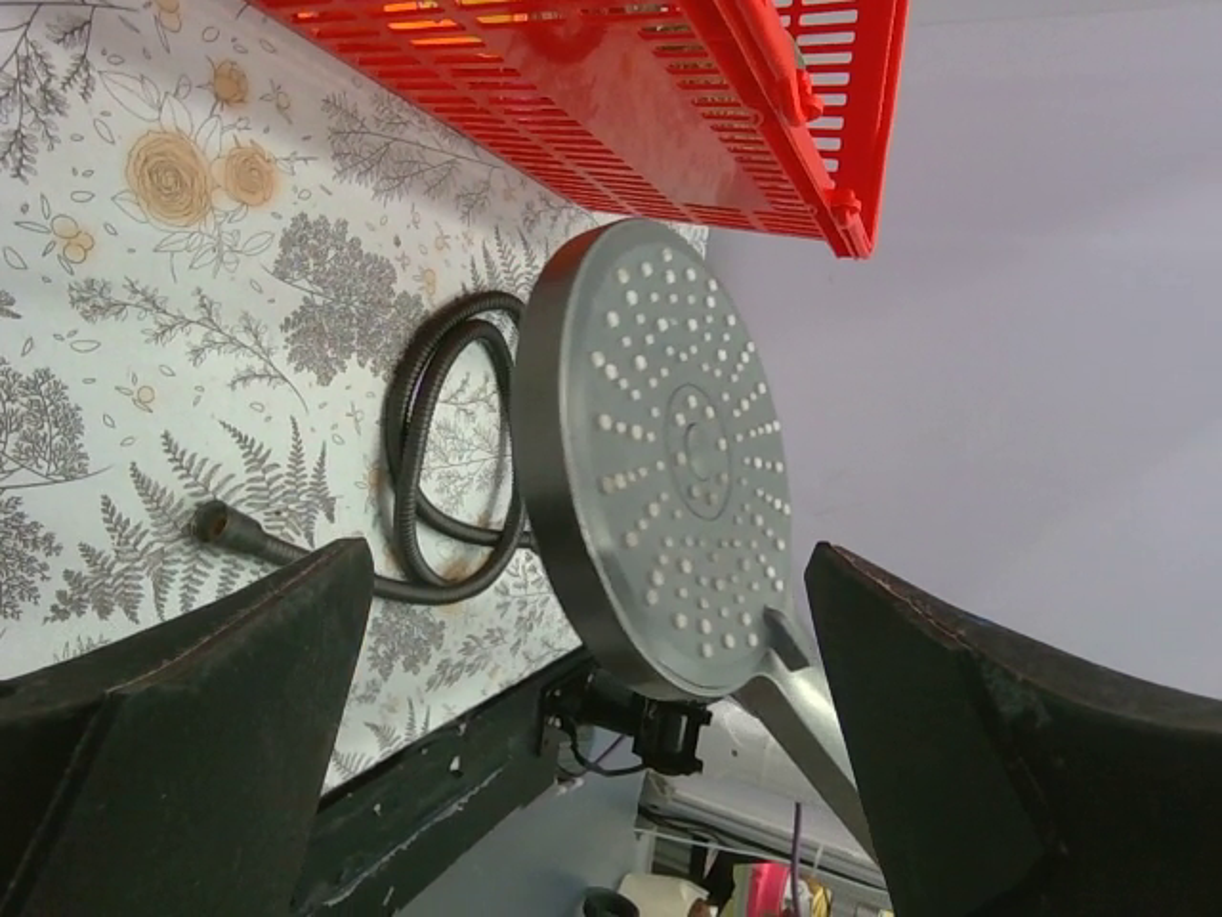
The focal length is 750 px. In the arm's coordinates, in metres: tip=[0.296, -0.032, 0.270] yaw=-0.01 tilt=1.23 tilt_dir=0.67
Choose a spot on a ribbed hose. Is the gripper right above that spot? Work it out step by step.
Ribbed hose: pixel (413, 392)
Going straight down, the gripper lands at: (589, 555)
Gap right in the image: about 0.243 m (as if seen from straight overhead; perspective puts the point's pixel left of the landing spot)
Gap up in the image: about -0.016 m (as if seen from straight overhead; perspective puts the point's pixel above the landing spot)
Image right, in the arm's axes = (cos(yaw), sin(yaw)) = (cos(-0.01), sin(-0.01)) = (1.000, -0.010)
Image up, in the arm's axes = (-sin(yaw), cos(yaw)) = (0.010, 1.000)
Move = gap right * image right + gap up * image up = 0.243 * (1.000, -0.010) + (-0.016) * (0.010, 1.000) = (0.243, -0.018) m
Target = tip + move = (0.296, -0.032) + (0.243, -0.018) = (0.539, -0.050) m
Distance to move = sqrt(0.243^2 + (-0.018)^2) = 0.244 m
Lined up (within 0.02 m)? 0.244 >= 0.02, so no
